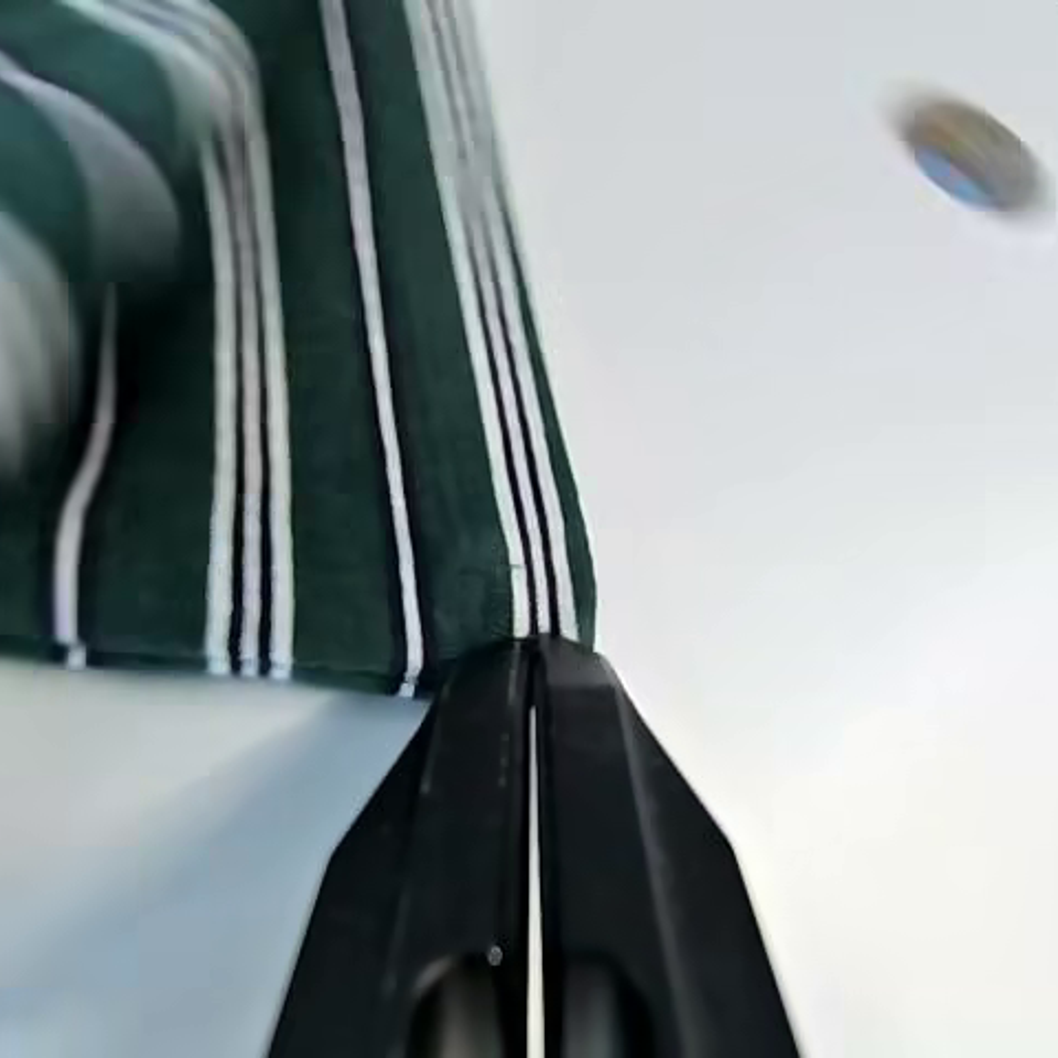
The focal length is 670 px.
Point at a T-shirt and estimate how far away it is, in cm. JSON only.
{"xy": [300, 397], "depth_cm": 11.2}
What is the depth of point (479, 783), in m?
0.067
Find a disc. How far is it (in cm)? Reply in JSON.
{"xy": [973, 155], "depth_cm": 22.2}
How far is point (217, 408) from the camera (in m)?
0.108
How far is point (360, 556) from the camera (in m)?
0.103
